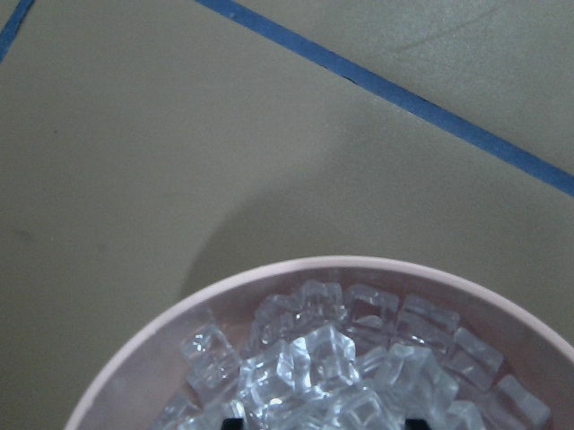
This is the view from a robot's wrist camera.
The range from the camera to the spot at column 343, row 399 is 16.7 cm.
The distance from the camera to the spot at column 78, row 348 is 23.6 cm.
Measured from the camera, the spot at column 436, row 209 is 22.6 cm away.
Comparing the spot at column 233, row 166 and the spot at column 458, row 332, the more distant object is the spot at column 233, row 166.
